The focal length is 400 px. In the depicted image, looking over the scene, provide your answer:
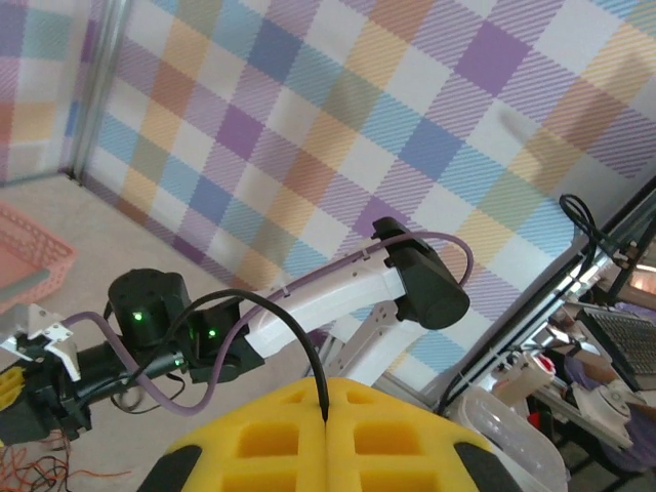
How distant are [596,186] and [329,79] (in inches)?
20.11

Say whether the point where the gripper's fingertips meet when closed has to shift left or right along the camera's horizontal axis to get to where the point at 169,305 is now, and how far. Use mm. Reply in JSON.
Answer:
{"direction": "left", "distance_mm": 151}

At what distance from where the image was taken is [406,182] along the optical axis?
2.566ft

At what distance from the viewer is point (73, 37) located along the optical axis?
2.565 feet

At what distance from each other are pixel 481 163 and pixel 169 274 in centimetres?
57.7

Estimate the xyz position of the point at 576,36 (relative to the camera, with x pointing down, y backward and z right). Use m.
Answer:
(-0.331, -0.625, 0.399)

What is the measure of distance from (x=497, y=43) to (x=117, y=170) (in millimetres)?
857

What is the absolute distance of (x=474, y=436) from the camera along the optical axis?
0.07 metres

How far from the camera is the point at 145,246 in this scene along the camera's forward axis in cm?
86.9

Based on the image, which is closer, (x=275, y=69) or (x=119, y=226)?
(x=275, y=69)

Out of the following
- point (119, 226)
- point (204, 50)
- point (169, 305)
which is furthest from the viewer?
point (119, 226)

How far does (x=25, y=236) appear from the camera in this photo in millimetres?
661

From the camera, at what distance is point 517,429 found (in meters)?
0.86

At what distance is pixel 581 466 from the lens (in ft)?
4.72

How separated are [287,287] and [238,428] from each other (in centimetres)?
38.2

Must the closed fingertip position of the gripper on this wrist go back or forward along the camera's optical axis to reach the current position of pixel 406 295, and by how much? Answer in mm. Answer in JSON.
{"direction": "forward", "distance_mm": 360}

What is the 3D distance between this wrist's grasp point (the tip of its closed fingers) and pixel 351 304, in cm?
35.1

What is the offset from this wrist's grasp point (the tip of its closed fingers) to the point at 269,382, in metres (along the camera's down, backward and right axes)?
(0.216, -0.652, -0.099)

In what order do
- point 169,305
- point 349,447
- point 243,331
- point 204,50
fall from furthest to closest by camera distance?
point 204,50
point 243,331
point 169,305
point 349,447

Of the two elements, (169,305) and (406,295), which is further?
(406,295)

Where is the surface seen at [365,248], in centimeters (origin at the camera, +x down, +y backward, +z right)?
(0.1, -44.7, 4.8)

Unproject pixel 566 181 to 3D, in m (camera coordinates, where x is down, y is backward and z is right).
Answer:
(-0.115, -0.702, 0.430)

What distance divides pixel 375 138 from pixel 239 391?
524 millimetres

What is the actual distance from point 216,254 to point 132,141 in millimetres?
324

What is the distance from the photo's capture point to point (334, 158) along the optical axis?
31.72 inches

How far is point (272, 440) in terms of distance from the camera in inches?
2.82
